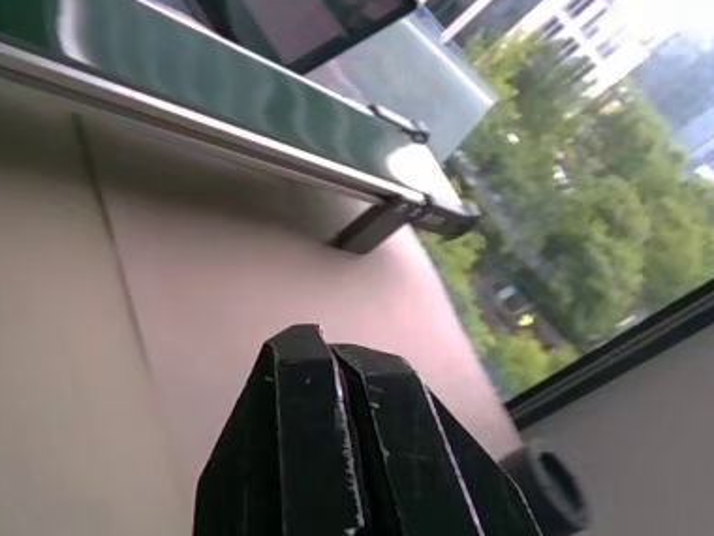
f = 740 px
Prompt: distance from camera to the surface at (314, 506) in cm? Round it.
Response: 6 cm

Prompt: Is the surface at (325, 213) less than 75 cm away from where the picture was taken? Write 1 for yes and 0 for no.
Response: 1

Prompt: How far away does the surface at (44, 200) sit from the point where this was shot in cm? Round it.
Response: 29 cm

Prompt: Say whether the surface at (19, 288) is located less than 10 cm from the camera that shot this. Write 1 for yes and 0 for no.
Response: 0

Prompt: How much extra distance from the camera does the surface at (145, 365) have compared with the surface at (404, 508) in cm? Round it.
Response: 21 cm

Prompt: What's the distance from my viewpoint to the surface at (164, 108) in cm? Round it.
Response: 28 cm

